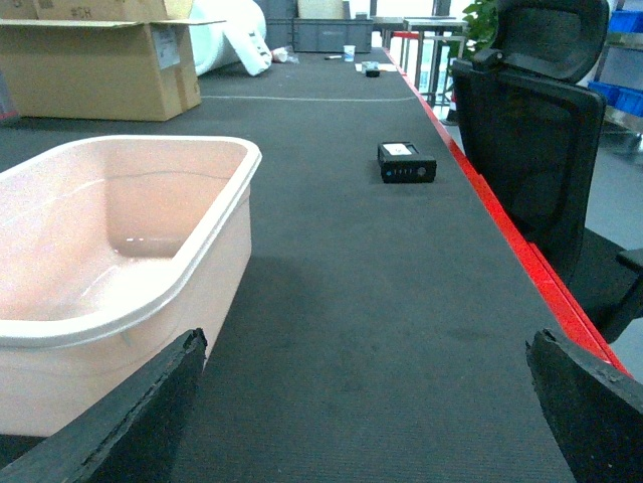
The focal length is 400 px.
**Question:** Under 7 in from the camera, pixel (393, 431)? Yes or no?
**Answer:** no

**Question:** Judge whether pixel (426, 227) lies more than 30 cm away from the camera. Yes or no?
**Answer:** yes

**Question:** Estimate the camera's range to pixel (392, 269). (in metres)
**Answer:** Roughly 0.520 m from the viewpoint.

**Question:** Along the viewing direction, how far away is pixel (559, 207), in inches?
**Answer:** Roughly 34.8 in.

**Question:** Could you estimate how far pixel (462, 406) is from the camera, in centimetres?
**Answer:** I'd estimate 34.2 cm.

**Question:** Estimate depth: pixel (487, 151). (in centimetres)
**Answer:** Maybe 102.4 cm.

